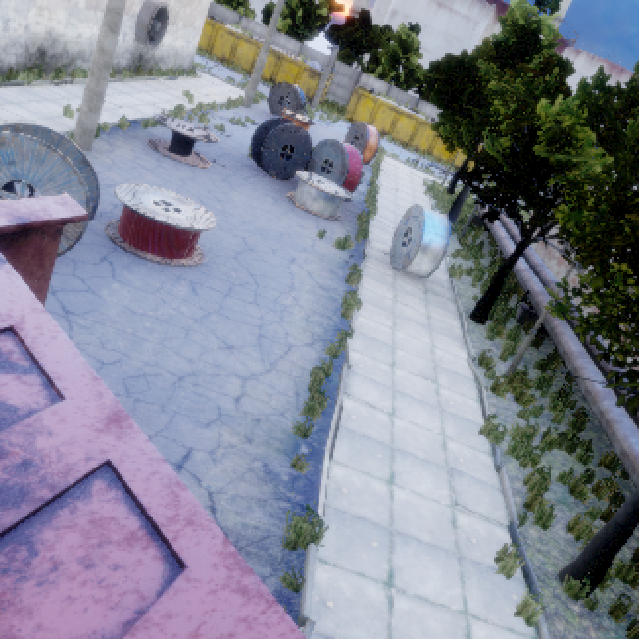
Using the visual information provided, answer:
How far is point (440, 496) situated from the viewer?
9.38 meters

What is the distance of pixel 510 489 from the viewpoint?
10.3m

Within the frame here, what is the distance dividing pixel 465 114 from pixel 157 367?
19562mm

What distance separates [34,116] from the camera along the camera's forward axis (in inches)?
729

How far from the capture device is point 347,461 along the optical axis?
9.31 meters

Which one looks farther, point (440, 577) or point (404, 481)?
point (404, 481)

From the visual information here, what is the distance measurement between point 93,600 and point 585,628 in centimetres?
771

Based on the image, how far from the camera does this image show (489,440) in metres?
11.3

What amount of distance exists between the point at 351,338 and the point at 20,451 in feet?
33.8

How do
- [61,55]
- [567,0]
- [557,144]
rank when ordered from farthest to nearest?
[567,0]
[61,55]
[557,144]

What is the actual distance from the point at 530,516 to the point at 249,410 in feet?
15.7

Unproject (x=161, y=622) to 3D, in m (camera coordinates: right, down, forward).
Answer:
(-0.57, 1.12, 2.34)

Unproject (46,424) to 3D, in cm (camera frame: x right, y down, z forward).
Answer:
(-127, 50, 304)

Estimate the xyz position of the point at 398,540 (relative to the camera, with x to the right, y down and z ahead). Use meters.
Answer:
(1.07, 2.91, 8.16)

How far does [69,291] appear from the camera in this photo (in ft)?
35.0

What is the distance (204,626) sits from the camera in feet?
7.83

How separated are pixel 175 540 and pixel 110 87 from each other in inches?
1053

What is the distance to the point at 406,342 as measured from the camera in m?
14.4

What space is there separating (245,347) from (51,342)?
24.9 feet

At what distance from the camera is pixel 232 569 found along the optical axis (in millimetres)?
2671

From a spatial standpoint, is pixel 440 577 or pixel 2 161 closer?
pixel 440 577

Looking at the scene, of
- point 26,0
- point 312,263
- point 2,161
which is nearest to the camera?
point 2,161
